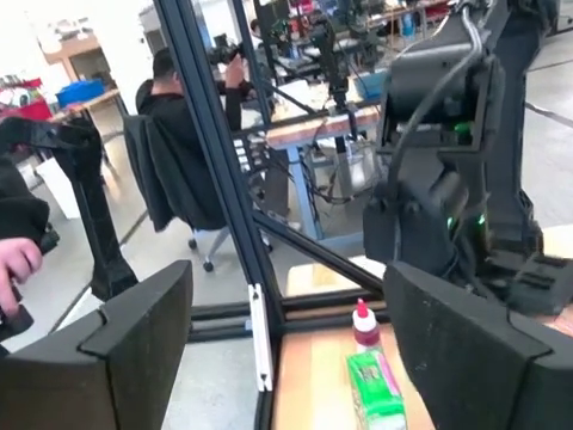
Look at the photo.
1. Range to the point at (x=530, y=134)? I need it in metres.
About 3.166 metres from the camera.
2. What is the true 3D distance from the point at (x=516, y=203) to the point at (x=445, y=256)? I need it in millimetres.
Just about 306 millimetres.
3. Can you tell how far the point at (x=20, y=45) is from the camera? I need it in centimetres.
Close to 424.7 centimetres.
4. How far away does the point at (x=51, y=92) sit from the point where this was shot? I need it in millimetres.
Somewhere near 4496 millimetres.
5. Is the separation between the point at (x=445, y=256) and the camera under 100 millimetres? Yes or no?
No
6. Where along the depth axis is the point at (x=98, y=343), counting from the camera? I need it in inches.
It's 2.3 inches away.
